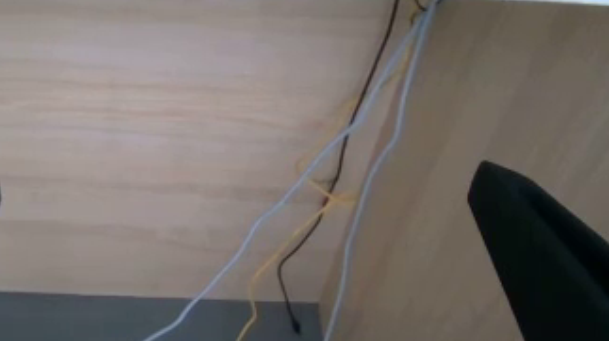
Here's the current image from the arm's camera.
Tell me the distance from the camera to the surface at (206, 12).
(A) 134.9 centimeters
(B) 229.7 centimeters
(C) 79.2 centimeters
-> (C) 79.2 centimeters
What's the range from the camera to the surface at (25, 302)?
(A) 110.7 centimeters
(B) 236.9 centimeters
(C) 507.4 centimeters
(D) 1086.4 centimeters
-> (A) 110.7 centimeters
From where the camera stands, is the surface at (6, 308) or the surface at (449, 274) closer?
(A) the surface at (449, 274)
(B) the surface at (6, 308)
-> (A) the surface at (449, 274)
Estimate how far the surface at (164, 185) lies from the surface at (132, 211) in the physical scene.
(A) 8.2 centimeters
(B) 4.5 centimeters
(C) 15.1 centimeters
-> (A) 8.2 centimeters
